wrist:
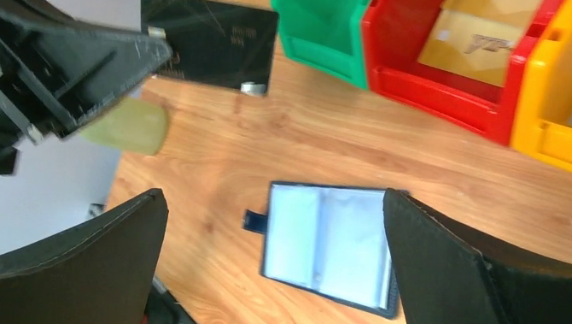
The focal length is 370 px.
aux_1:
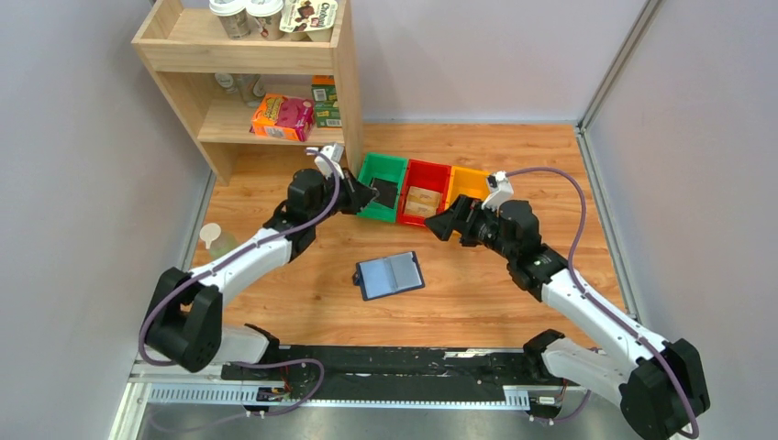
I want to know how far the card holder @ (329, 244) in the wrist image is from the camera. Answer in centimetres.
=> The card holder @ (329, 244) in the wrist image sits about 34.0 centimetres away.
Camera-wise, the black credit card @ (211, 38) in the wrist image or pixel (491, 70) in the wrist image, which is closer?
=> Looks like the black credit card @ (211, 38) in the wrist image.
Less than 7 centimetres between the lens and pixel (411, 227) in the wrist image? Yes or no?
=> no
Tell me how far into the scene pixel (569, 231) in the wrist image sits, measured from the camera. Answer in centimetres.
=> Roughly 23.4 centimetres from the viewpoint.
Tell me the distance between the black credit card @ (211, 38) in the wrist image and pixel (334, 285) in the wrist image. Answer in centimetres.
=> Somewhere around 23.1 centimetres.
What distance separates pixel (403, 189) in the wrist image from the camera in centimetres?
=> Approximately 31.1 centimetres.
